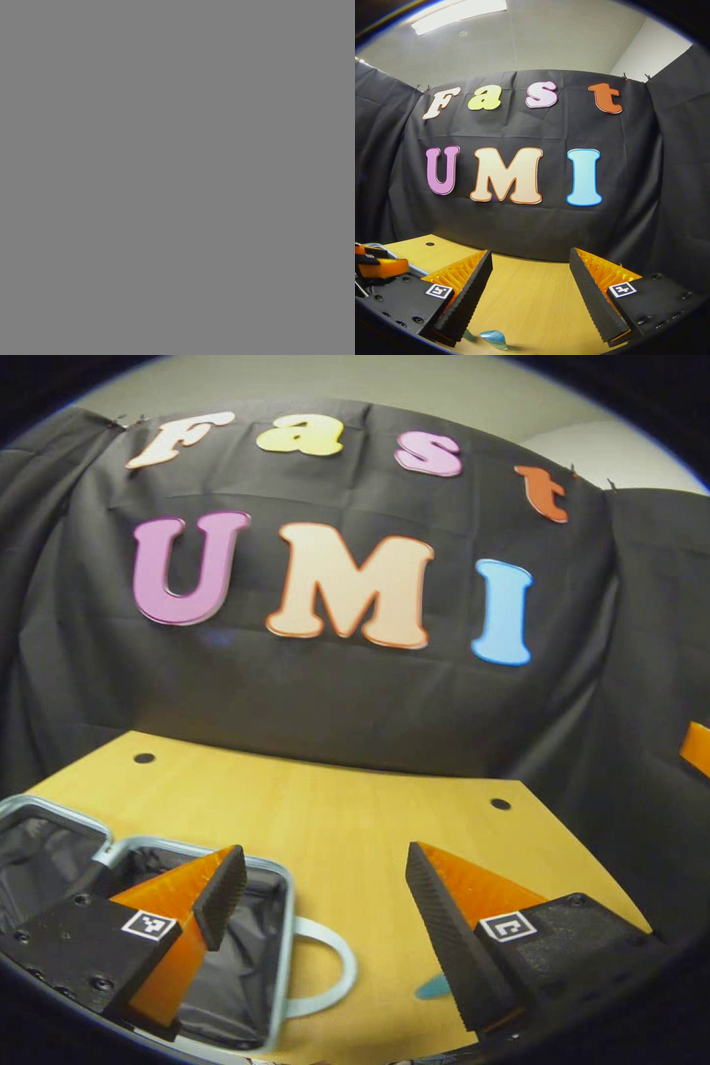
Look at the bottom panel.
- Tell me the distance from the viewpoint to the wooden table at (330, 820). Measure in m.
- 0.514 metres
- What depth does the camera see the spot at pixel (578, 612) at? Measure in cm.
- 65.6 centimetres
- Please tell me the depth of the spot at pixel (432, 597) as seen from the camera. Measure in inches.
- 25.1 inches
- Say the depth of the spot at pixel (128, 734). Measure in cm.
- 67.3 centimetres
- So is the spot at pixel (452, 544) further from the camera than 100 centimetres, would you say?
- No
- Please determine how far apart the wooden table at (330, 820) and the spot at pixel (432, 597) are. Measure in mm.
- 553 millimetres
